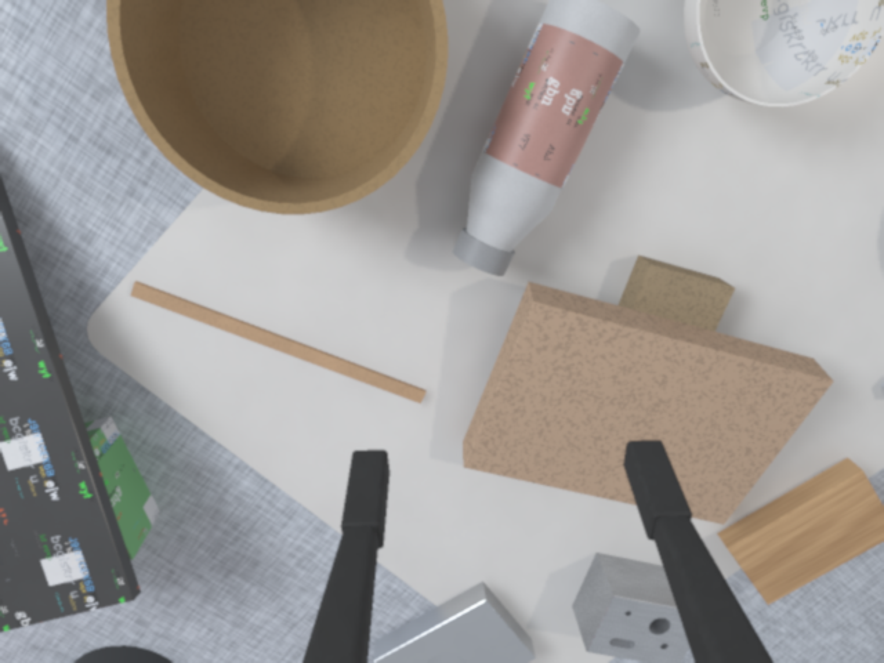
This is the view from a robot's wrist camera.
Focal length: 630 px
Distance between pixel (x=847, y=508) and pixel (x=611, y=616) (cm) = 16.9 cm
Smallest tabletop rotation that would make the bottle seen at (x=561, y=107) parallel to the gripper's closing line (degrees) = 64°
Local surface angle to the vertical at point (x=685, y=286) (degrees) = 90°
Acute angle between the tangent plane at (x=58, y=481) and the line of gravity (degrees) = 75°
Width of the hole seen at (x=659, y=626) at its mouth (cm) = 1.4 cm
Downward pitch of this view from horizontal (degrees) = 68°
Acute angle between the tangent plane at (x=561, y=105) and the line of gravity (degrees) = 88°
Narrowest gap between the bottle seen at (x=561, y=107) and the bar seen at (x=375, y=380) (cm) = 8.9 cm
